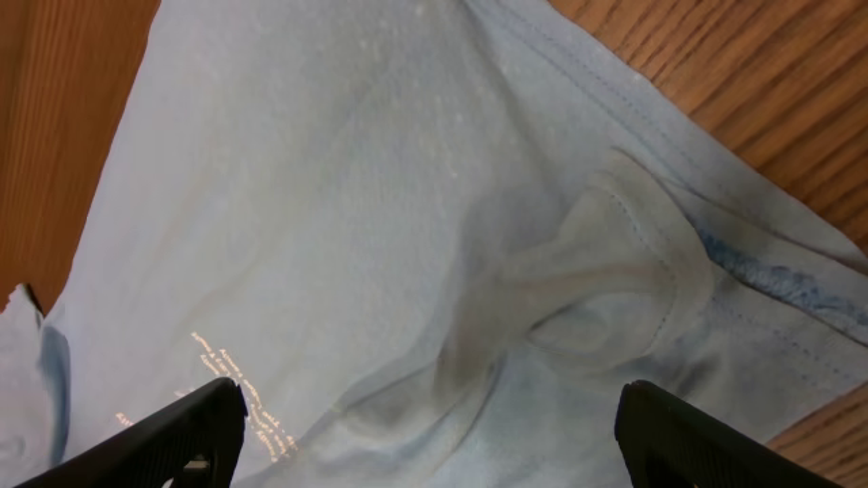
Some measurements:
How far is it from the fingertips to the grey garment @ (360, 156)? Tell me briefly.

The grey garment @ (360, 156) sits 13.1 centimetres from the gripper's fingertips.

